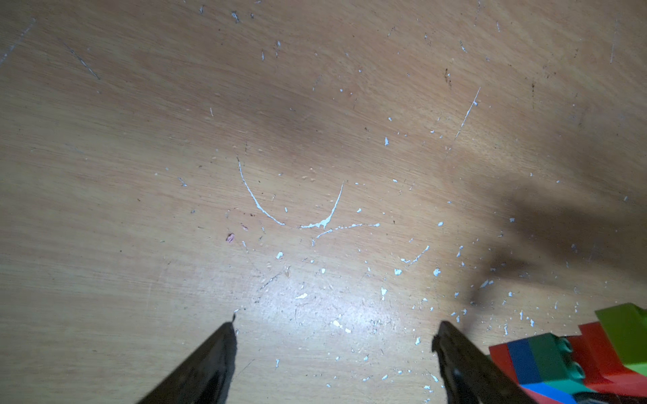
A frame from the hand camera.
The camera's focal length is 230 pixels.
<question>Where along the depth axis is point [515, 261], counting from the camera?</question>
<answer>~29.2 centimetres</answer>
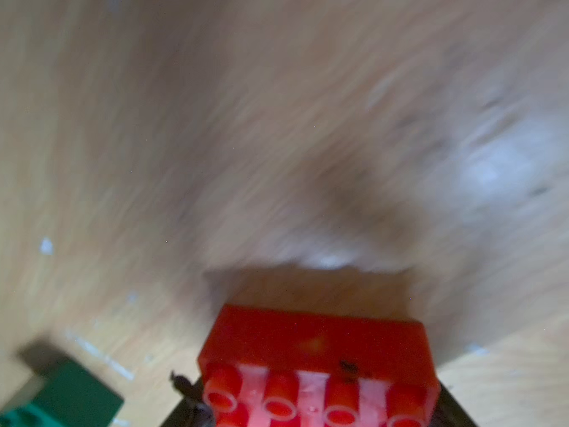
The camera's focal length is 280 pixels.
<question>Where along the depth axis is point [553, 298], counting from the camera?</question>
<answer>~6.8 centimetres</answer>
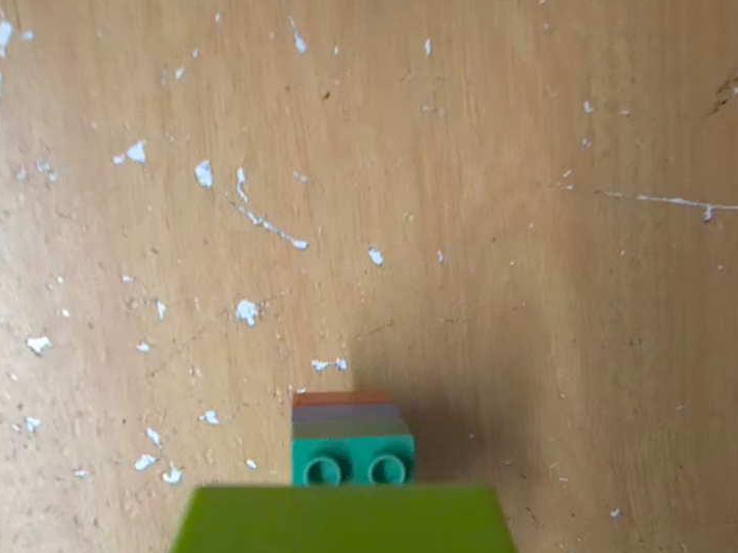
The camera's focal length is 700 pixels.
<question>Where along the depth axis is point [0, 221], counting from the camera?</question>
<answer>~25.4 centimetres</answer>
